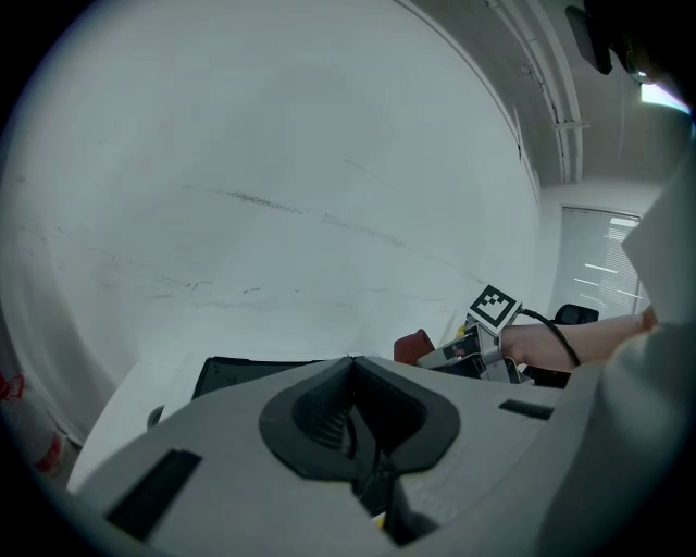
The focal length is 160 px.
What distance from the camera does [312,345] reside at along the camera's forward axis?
0.29 m

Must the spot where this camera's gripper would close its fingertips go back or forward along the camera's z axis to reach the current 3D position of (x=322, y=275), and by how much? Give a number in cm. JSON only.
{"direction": "forward", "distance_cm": 16.3}

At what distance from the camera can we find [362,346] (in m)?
0.35

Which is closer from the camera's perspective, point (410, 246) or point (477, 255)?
point (410, 246)

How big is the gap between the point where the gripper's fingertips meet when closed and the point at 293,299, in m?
0.18

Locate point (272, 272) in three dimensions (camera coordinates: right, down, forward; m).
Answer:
(-0.116, -0.008, 0.237)

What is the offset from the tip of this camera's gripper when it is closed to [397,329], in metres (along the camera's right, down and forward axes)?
(0.111, 0.072, 0.273)

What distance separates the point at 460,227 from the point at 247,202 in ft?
1.68

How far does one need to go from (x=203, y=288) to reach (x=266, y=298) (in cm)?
9.8

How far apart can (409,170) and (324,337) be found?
38.1 cm

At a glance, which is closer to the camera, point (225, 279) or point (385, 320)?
point (225, 279)

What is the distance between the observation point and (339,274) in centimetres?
28.6

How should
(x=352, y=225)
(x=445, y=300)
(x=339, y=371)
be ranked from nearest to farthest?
1. (x=339, y=371)
2. (x=352, y=225)
3. (x=445, y=300)

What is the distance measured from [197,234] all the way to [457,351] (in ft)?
1.38

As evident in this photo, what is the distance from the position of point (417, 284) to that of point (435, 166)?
0.956ft

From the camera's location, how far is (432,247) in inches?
14.69

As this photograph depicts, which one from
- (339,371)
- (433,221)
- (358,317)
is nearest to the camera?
(339,371)

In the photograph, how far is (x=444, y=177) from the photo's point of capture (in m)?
0.34

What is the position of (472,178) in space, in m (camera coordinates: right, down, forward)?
(0.388, -0.311, 0.398)

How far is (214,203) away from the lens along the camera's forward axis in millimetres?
180

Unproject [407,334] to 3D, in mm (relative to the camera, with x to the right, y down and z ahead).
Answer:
(153, 149, 404)

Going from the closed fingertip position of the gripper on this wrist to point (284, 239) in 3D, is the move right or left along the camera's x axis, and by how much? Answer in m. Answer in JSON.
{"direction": "left", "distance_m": 0.105}

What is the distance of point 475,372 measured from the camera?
20.9 centimetres

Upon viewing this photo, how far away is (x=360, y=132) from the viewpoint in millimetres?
237

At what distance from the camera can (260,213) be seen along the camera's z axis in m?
0.21

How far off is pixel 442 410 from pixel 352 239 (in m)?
0.26
